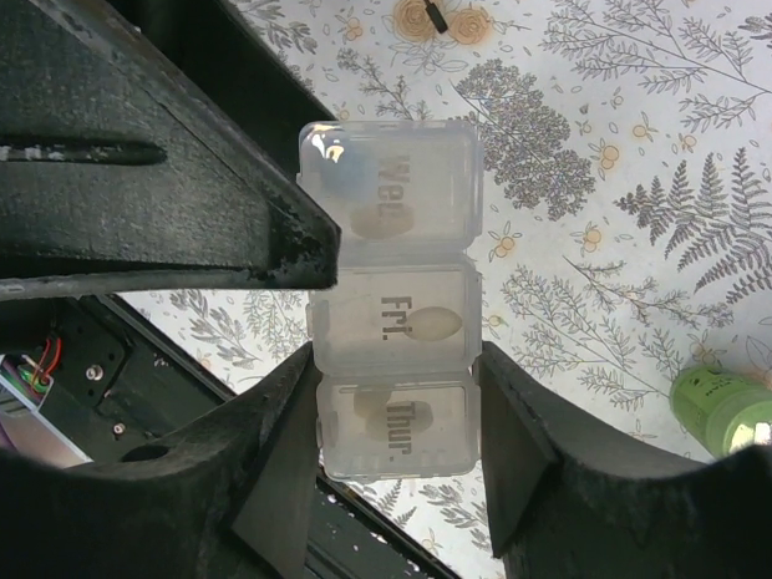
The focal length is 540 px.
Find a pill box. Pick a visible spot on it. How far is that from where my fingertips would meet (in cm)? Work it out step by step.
Where the fingertips would meet: pixel (399, 352), depth: about 14.9 cm
Pill box: pixel (399, 426), depth: about 12.4 cm
Forward = object depth - fingertip depth = 12.4 - 14.9 = -2.5 cm
Right of the fingertips: about 0.0 cm
Down from the fingertips: about 1.4 cm
Straight-line distance = sqrt(forward^2 + right^2 + down^2) = sqrt((-2.5)^2 + 0.0^2 + 1.4^2) = 2.9 cm
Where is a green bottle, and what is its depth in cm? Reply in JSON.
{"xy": [732, 414], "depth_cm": 27.7}
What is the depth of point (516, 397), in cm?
10.0
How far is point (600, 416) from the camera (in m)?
0.39
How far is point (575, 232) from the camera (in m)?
0.39
